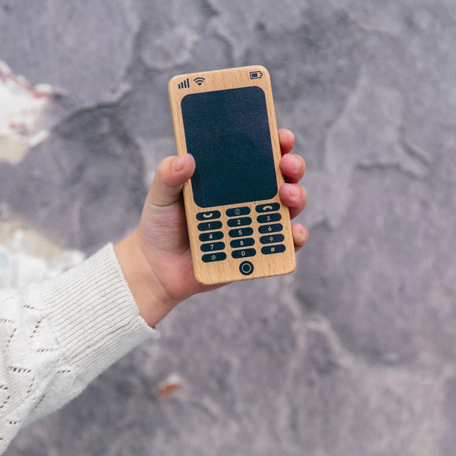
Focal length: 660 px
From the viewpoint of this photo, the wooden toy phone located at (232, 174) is 0.38 meters away.
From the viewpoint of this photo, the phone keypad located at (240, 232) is 0.38 meters away.
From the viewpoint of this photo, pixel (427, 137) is 0.50 meters away.
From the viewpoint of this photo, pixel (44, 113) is 0.49 meters away.
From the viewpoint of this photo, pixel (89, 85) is 0.49 meters away.
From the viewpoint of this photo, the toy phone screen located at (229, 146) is 0.38 meters away.
